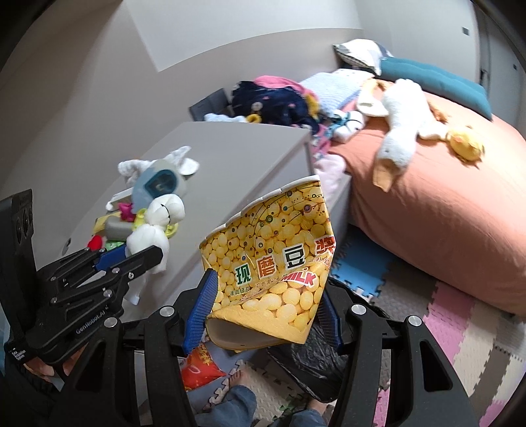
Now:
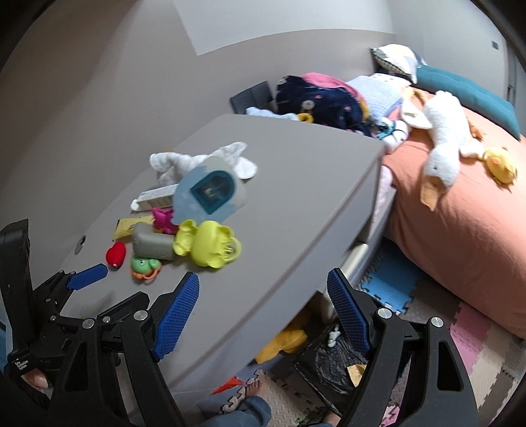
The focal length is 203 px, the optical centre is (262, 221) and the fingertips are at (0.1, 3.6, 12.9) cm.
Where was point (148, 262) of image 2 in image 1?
[115, 244]
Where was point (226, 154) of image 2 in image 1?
[175, 157]
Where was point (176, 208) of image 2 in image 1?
[134, 200]
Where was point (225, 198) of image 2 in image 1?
[170, 191]
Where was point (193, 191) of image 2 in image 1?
[146, 187]
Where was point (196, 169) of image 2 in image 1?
[147, 170]
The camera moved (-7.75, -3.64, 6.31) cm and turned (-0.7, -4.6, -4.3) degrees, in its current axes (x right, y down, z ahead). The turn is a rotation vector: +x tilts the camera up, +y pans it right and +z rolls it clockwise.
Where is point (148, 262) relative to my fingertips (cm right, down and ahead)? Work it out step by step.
Match in image 1: (115, 244)
Lens distortion: too large to triangulate
Depth ≈ 23.6 cm
Right of the camera ≈ -15.4 cm
Down from the camera ≈ 5.6 cm
From the fingertips = (right, down, depth) - fingertips = (-15.4, 5.6, 23.6) - (0.1, 3.6, 12.9) = (-15.5, 2.0, 10.7) cm
Between the fingers? no
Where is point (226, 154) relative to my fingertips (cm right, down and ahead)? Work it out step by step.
Match in image 1: (175, 157)
Lens distortion: too large to triangulate
Depth ≈ 32.6 cm
Right of the camera ≈ -6.1 cm
Down from the camera ≈ -11.2 cm
From the fingertips = (right, down, depth) - fingertips = (-6.1, -11.2, 32.6) - (0.1, 3.6, 12.9) = (-6.2, -14.8, 19.7) cm
Between the fingers? no
